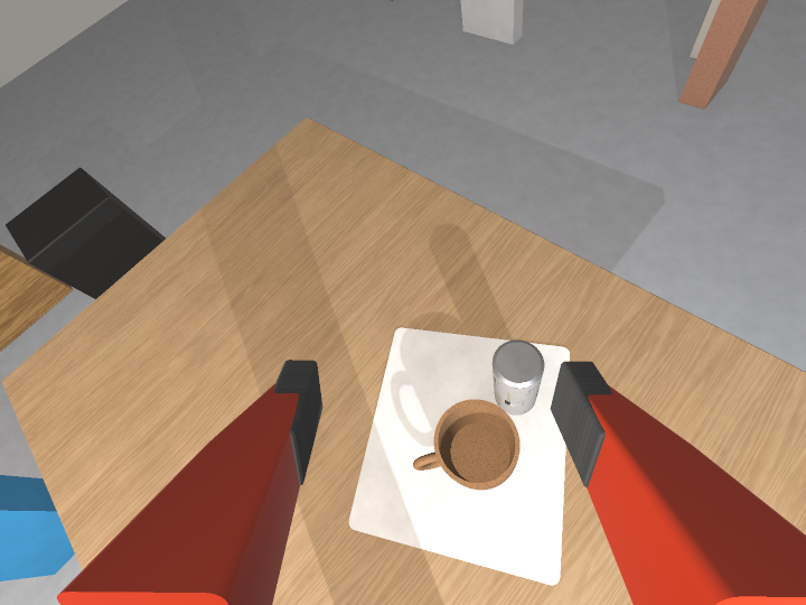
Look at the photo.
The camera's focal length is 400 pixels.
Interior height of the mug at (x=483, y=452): 8.4 cm
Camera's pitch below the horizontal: 59 degrees
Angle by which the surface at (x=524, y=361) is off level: 0 degrees
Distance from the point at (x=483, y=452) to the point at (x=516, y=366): 15.4 cm
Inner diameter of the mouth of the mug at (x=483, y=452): 8.3 cm
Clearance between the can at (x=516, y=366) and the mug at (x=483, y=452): 1.5 cm
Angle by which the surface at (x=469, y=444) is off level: 0 degrees
